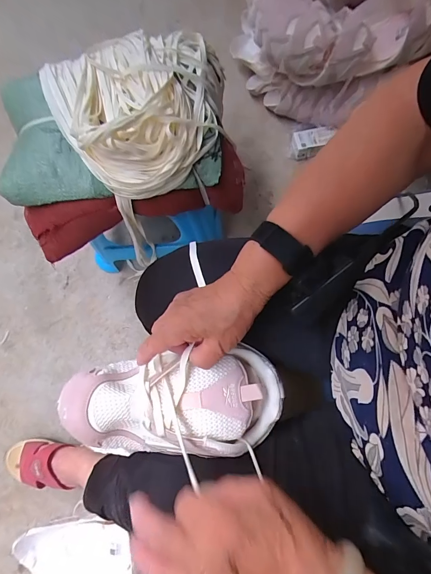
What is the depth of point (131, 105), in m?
0.47
